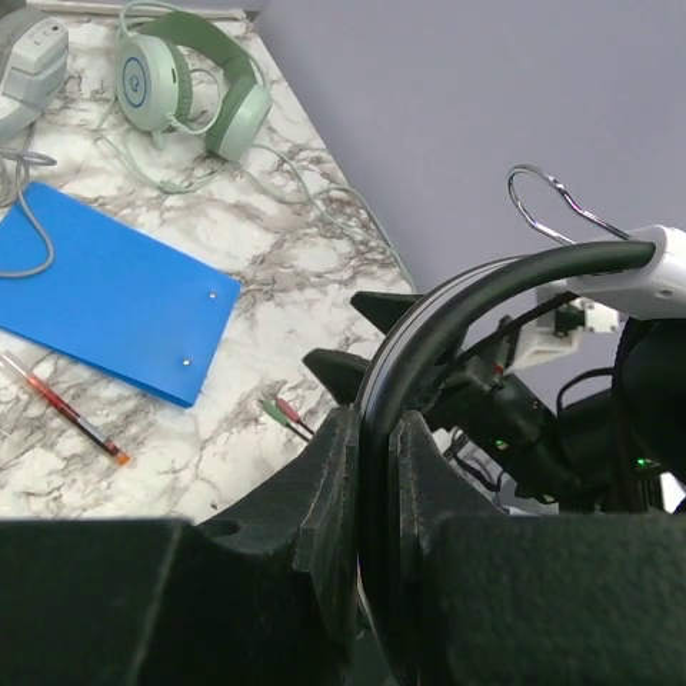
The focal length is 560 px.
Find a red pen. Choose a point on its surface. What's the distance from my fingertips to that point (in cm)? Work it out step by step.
Where the fingertips would meet: at (379, 421), depth ≈ 14.9 cm
Red pen: at (7, 363), depth ≈ 49.0 cm
Ahead = object depth − fingertip depth = 49.0 − 14.9 = 34.1 cm
Right of the fingertips ≈ -34.5 cm
Down from the fingertips ≈ -0.7 cm
Straight-line distance = √(ahead² + right² + down²) = √(34.1² + (-34.5)² + (-0.7)²) = 48.5 cm
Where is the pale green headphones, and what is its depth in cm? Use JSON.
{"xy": [153, 85], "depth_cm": 59.6}
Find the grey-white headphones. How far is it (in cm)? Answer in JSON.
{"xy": [20, 65], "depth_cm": 50.1}
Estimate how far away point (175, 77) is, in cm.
60.4
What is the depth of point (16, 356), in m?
0.497
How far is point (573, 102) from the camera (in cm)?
68.8
